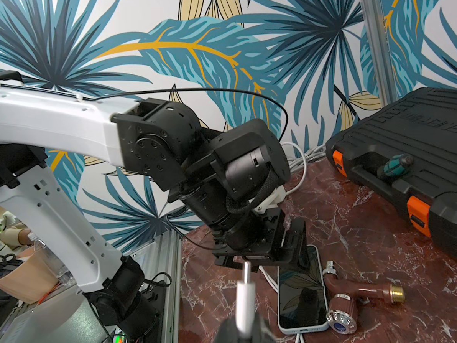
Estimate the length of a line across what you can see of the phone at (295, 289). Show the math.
Physical span ≈ 7.3 cm
Edges: (278, 290), (325, 288)
Span in pixels = √((325 - 278)² + (290 - 288)²) = 47 px
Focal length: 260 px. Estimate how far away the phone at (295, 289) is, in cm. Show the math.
Distance from the camera = focal length × physical span / span in pixels = 260 × 7.3 / 47 = 40.4 cm
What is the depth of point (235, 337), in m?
0.08
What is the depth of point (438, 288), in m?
0.34
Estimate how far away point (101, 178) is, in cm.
70.2
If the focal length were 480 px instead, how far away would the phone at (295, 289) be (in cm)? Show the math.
Distance from the camera = focal length × physical span / span in pixels = 480 × 7.3 / 47 = 74.6 cm
